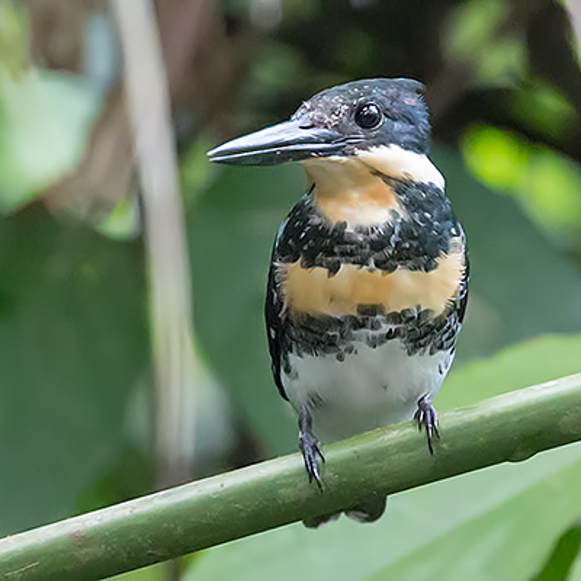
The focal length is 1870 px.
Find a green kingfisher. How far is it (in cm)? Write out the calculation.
Position in the image: (359, 266)
Edge pixels: (359, 83), (363, 519)
Size in pixels = √((363 − 359)² + (519 − 83)²) = 436 px
Real size ≈ 15.5 cm
Depth = focal length × real size / size in pixels = 1870 × 15.5 / 436 = 66.5 cm
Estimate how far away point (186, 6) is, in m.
0.900
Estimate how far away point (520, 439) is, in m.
0.533
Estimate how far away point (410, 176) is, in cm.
66.1
